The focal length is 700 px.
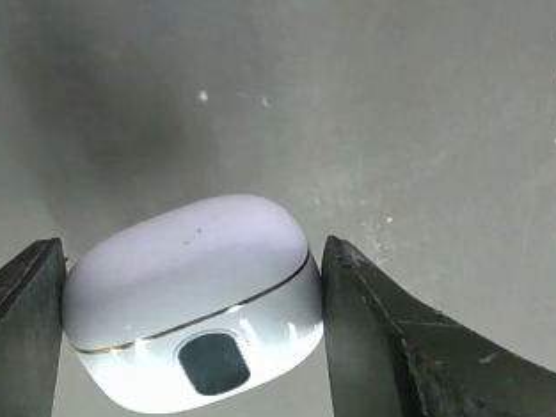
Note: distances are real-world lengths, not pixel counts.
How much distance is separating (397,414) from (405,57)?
0.105 meters

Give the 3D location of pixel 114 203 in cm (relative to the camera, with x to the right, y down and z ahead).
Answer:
(-4.1, -0.1, 16.9)

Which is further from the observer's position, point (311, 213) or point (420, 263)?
point (420, 263)

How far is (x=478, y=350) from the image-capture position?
9.5 centimetres

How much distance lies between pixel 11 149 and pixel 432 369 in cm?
10.6

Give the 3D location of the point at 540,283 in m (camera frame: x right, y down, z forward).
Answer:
(0.088, 0.025, 0.250)

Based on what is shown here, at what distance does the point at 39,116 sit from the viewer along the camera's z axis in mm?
149

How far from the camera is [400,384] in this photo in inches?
3.63

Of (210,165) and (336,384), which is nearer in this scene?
(336,384)

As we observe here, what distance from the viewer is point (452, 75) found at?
0.605 feet

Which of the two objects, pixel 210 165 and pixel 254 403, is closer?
pixel 210 165

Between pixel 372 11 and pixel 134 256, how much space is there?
0.081 metres

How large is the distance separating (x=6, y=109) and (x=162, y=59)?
0.036m

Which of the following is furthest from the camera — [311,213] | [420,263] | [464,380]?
[420,263]

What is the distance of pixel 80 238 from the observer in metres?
0.172

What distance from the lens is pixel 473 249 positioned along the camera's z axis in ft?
0.746

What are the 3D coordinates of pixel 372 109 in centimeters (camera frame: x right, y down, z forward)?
(2.4, -2.6, 18.1)

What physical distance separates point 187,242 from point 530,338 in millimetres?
176

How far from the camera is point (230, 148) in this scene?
172 millimetres

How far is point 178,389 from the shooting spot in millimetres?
141

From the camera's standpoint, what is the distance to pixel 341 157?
18.7 cm

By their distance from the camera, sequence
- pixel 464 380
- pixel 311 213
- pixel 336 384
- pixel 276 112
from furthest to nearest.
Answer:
1. pixel 311 213
2. pixel 276 112
3. pixel 336 384
4. pixel 464 380

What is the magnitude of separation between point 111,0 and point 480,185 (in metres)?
0.123
